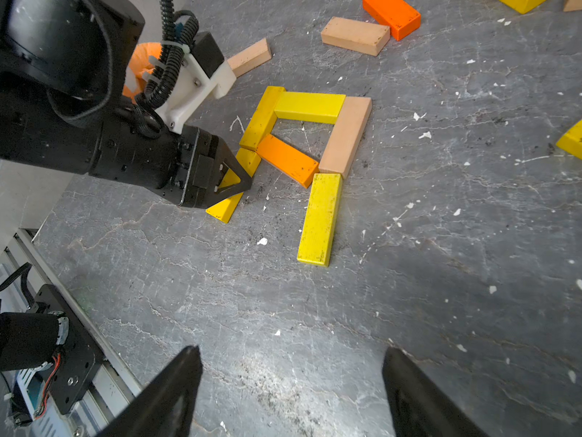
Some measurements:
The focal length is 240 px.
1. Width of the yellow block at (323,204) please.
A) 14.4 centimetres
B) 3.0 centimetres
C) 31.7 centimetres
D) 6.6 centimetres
B
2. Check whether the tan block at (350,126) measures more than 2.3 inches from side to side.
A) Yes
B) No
B
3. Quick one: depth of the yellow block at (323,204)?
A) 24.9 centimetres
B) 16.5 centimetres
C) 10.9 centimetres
A
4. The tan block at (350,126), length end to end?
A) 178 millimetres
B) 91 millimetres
B
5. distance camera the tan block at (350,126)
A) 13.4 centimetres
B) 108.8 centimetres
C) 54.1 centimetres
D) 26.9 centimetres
D
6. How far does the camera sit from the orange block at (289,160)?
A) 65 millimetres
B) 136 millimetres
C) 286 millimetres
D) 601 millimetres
C
